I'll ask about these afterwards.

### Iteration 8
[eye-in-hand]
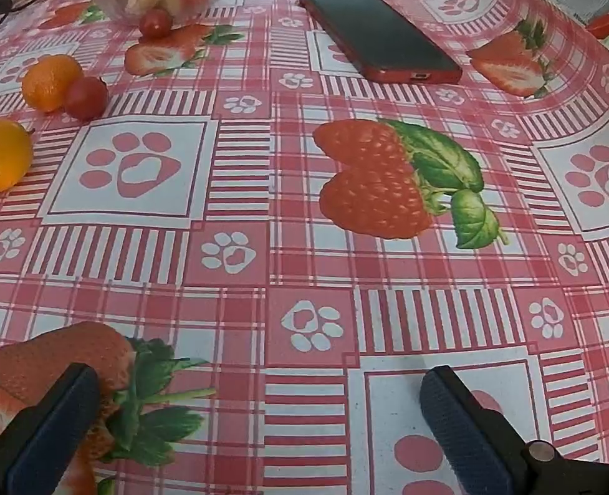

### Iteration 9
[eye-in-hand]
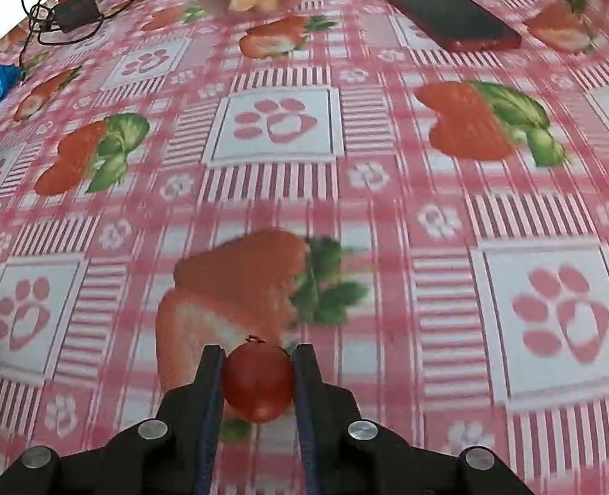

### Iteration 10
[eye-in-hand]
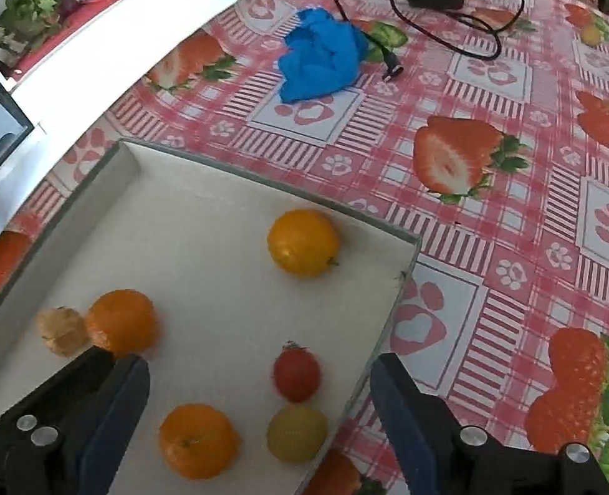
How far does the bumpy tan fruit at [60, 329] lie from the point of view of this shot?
around 7.1 in

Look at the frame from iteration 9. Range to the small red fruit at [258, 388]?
around 4.0 in

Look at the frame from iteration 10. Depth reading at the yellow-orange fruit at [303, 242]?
around 7.4 in

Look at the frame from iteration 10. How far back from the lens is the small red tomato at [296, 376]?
around 6.6 in

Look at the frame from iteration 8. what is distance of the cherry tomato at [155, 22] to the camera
around 8.9 in

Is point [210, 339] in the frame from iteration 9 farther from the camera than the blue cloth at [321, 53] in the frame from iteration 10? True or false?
false

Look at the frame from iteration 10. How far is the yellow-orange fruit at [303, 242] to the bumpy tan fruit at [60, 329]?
around 5.6 in

